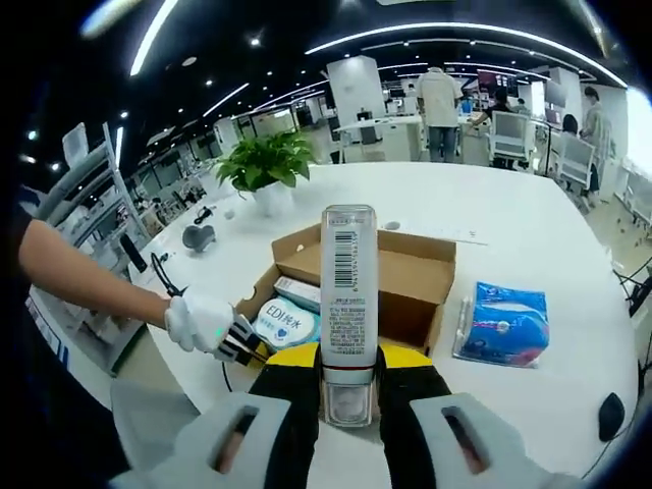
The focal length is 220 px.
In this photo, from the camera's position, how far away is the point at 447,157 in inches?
92.34

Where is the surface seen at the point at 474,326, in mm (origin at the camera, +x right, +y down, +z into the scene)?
(174, 102, 232)

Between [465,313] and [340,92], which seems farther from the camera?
[340,92]

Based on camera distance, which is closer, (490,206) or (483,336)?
(483,336)

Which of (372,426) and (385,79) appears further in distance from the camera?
(385,79)

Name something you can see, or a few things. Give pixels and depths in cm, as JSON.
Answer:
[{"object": "box", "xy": [409, 275], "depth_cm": 33.1}, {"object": "potted plant", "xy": [268, 162], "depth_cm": 65.2}, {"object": "upright white tube", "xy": [348, 296], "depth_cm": 9.6}]

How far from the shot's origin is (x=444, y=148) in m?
2.264

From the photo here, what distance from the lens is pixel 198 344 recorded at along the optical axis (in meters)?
0.181

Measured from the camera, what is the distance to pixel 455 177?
2.399 feet

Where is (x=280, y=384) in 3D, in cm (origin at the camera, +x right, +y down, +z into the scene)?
(-2.4, 5.3, 7.0)

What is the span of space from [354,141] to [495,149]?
9.331ft

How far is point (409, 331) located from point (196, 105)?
233.05 inches

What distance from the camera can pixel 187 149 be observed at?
4.586 meters

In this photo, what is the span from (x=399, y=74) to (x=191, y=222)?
5.898 metres

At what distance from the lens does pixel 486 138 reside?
2.044 meters

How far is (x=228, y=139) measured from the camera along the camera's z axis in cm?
466.6

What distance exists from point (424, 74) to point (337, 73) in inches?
142.19

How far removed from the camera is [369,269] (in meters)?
0.097
